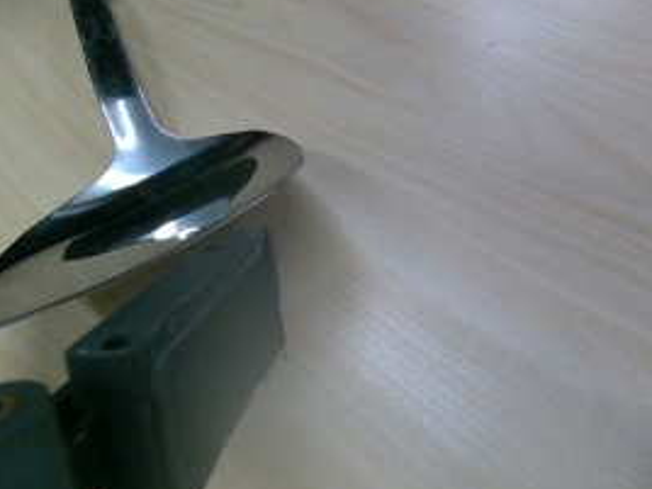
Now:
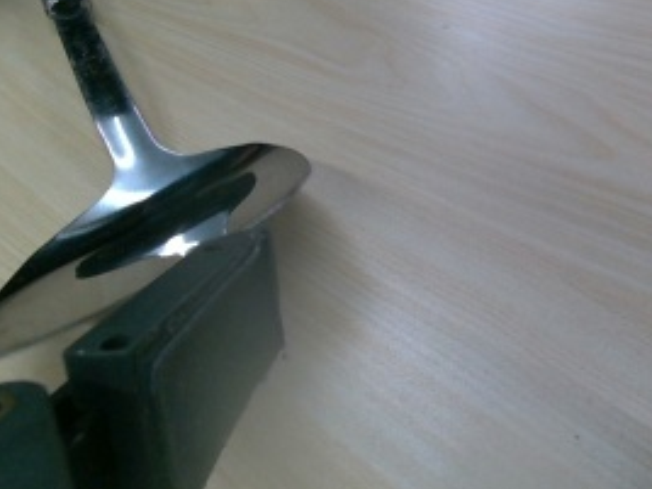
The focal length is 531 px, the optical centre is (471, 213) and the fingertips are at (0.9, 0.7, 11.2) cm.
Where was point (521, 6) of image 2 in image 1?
[566, 19]
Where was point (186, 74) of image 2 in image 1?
[210, 86]
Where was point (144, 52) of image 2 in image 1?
[168, 59]
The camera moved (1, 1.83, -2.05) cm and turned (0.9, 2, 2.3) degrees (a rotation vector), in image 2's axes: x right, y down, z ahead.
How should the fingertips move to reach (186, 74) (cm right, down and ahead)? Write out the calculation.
Same point in image 1: (210, 86)
Lens distortion: small
With the camera's turn undone = (210, 86) rotated by (-0.9, -2, -2.3) degrees = (183, 104)
Shift in y = 104 - 74 = 30 px
Pixels from centre = 104 - 213 = -109 px
Depth = (focal length * move down - pixels from centre * move ahead) / shift = (531 * 1.83 - (-109) * (-2.05)) / 30 = (971.73 - 223.45) / 30 = 748.28 / 30 = 24.9 cm
Right of the camera = (x - centre x) * depth / focal length = (186 - 471) * 24.9 / 531 = -13.4 cm
Down from the camera = (y - centre y) * depth / focal length = (74 - 213) * 24.9 / 531 = -6.5 cm
From the fingertips = (right, down, depth) - fingertips = (-13.4, -6.5, 24.9) - (0.9, 0.7, 11.2) = (-14.3, -7.2, 13.7) cm
Between the fingers? no
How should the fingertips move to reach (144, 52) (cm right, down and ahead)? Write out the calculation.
Same point in image 1: (168, 59)
Lens distortion: small
With the camera's turn undone = (168, 59) rotated by (-0.9, -2, -2.3) degrees = (138, 78)
Shift in y = 78 - 52 = 26 px
Pixels from centre = 78 - 213 = -135 px
Depth = (focal length * move down - pixels from centre * move ahead) / shift = (531 * 1.83 - (-135) * (-2.05)) / 26 = (971.73 - 276.75) / 26 = 694.98 / 26 = 26.7 cm
Right of the camera: about -16.6 cm
Down from the camera: about -8.2 cm
From the fingertips = (right, down, depth) - fingertips = (-16.6, -8.2, 26.7) - (0.9, 0.7, 11.2) = (-17.5, -8.9, 15.5) cm
Between the fingers? no
